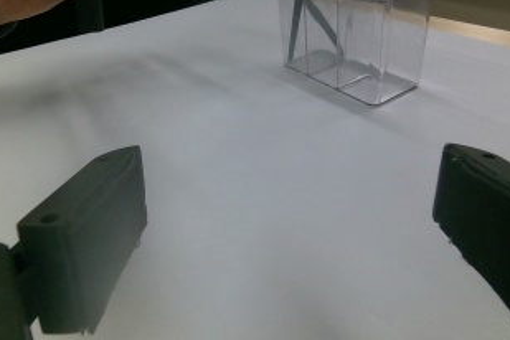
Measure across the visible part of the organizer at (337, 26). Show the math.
Real size ≈ 12.8 cm
Opposite edges: (282, 23), (427, 33)
Apparent size = √((427 − 282)² + (33 − 23)²) = 145 px
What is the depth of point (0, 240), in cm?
21.6
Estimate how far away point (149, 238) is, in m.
0.20
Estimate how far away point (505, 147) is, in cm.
22.8
